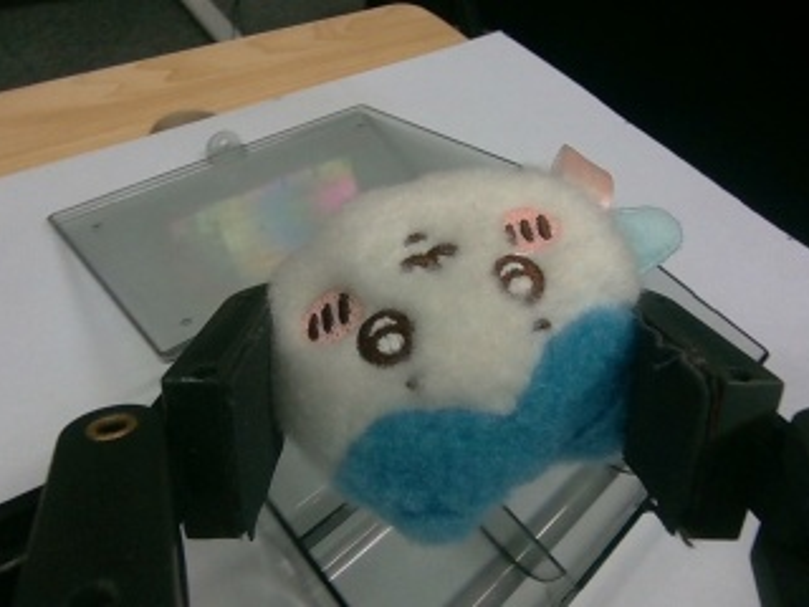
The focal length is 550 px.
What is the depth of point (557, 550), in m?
0.198
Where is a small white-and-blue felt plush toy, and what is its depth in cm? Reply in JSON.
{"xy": [453, 299], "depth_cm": 7.1}
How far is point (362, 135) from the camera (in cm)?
32.2
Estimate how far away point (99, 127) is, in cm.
32.2
